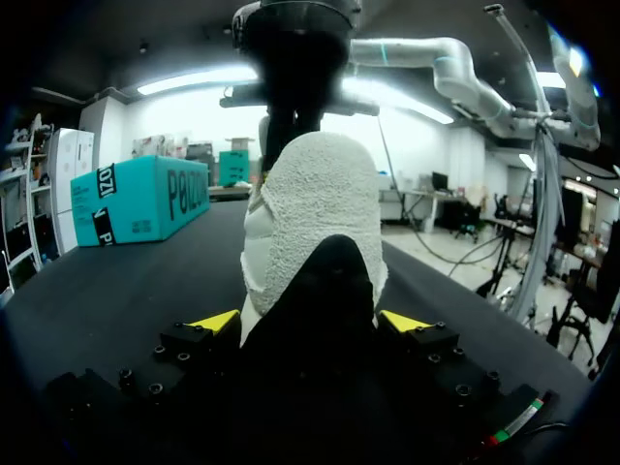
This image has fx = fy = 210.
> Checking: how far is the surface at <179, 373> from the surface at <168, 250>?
0.290m
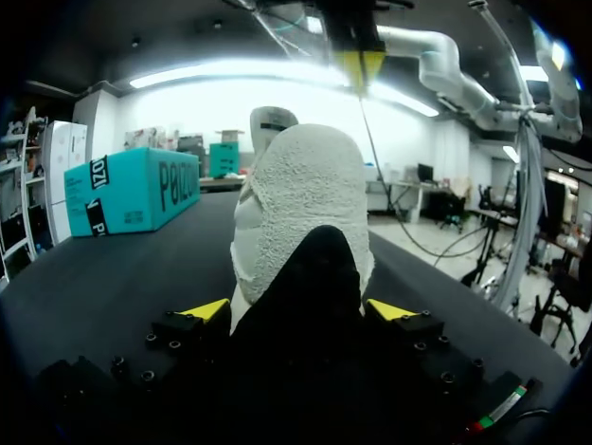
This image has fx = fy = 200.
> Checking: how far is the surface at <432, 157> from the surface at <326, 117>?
2.827m
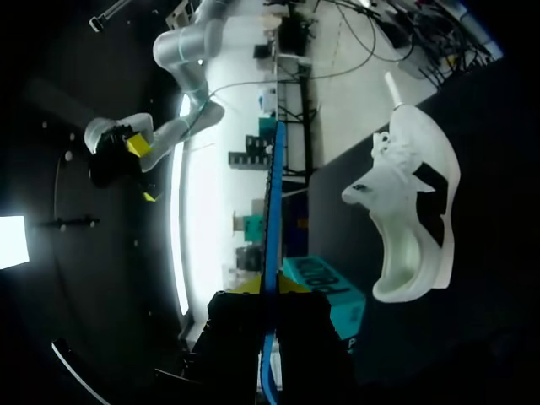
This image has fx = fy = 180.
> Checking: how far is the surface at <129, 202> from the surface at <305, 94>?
4.011m
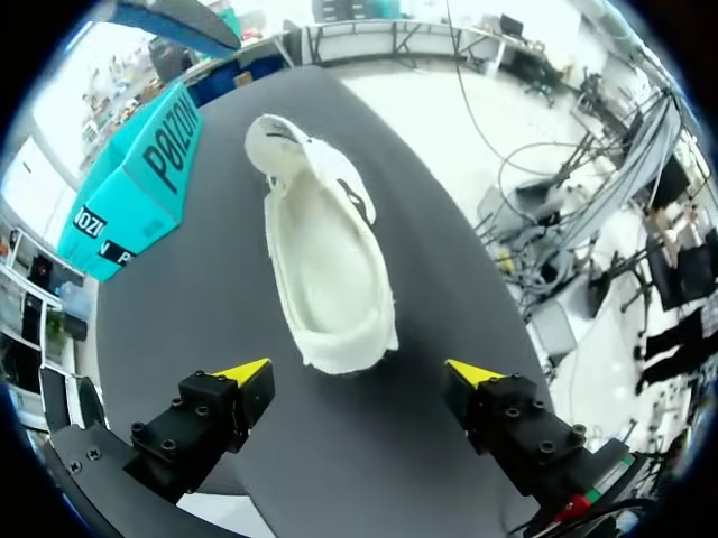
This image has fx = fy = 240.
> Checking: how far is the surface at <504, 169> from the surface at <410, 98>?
1.131m
